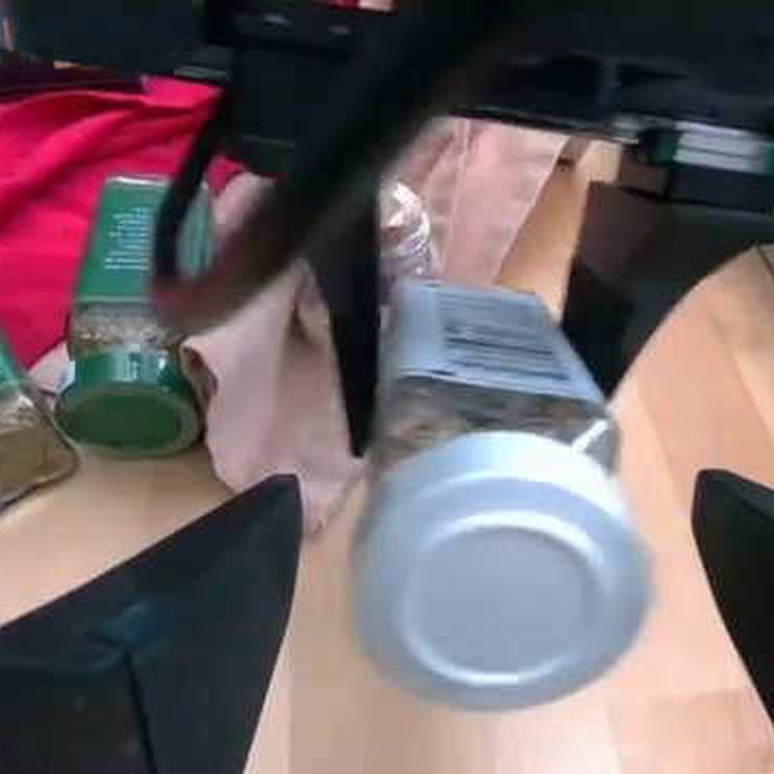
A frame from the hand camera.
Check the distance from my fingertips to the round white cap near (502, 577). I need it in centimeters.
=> 1.3 cm
